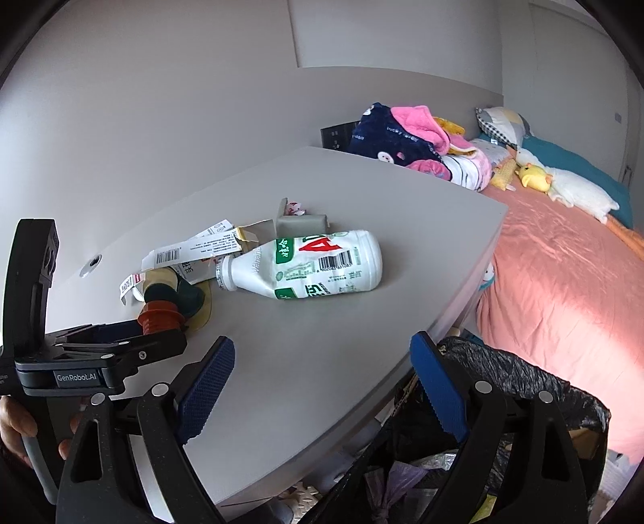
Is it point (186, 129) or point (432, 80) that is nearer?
point (186, 129)

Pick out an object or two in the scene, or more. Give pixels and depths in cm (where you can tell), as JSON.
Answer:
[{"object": "grey wall", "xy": [161, 121], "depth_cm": 33.5}, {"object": "pink sheet", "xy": [564, 282]}, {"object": "bottle", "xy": [314, 262], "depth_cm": 20.3}, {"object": "black bag", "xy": [523, 375], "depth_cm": 20.6}]

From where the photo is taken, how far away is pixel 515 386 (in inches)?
8.26

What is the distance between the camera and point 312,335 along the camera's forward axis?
19.0 cm

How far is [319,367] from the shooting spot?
0.170 meters

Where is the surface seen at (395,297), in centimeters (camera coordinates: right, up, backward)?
(6.4, -2.3, -20.7)

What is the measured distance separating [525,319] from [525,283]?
122 millimetres

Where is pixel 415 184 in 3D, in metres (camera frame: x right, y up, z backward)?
(0.151, 0.139, -0.361)

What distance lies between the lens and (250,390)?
160 mm

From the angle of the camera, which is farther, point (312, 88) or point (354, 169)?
point (312, 88)

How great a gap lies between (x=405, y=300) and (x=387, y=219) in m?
0.128

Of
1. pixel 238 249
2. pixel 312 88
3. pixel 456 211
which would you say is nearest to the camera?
pixel 238 249

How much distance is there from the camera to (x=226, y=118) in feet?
1.388

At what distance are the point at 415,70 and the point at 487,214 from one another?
2.715 ft

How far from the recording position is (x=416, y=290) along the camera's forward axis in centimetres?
20.9

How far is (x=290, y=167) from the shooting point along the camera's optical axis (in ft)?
1.573

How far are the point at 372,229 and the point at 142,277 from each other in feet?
0.909

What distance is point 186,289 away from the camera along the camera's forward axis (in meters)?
0.218
